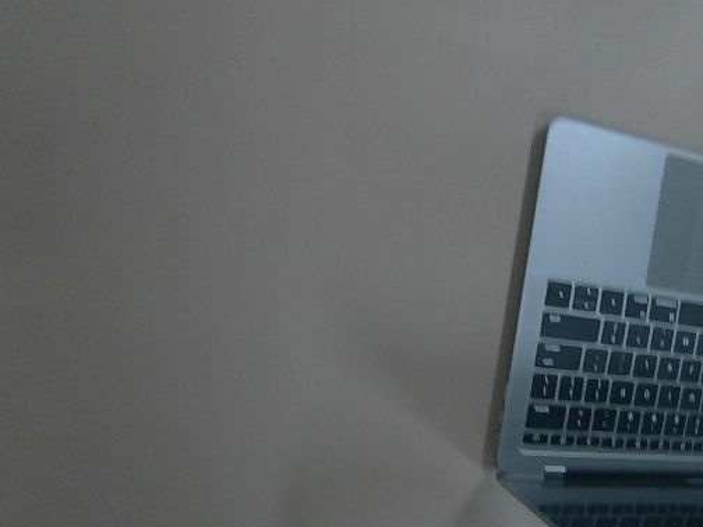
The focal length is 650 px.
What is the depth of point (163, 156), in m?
0.30
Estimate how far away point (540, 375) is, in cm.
38.3
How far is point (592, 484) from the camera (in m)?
0.40
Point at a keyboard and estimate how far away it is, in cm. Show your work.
Position in the image: (652, 374)
Endpoints: (679, 452), (700, 303)
Span in pixels = sqrt((700 - 679)**2 + (452 - 303)**2) = 150 px
Real span ~ 10.0 cm
Depth = focal length * real span / span in pixels = 650 * 10.0 / 150 = 43.3 cm
